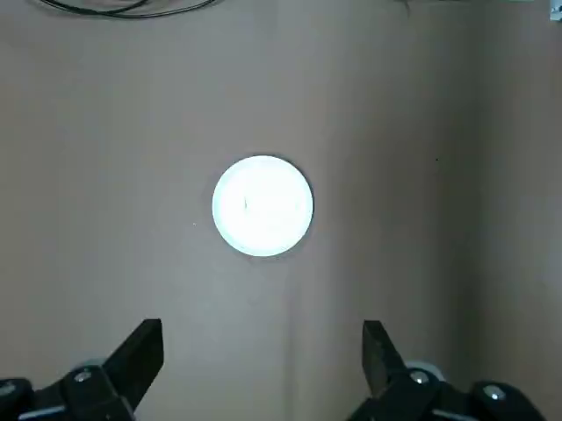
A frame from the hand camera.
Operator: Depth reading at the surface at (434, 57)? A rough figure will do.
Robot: 64 cm.
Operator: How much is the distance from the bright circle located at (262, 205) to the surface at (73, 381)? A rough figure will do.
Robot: 55 cm.
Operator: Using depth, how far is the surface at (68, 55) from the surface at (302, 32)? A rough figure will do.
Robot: 44 cm.
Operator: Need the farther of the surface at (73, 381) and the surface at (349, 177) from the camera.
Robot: The surface at (349, 177).
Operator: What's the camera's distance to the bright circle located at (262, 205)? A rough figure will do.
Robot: 64 cm.
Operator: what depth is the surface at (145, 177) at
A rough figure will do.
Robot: 64 cm.
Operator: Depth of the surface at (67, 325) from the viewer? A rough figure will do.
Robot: 65 cm.
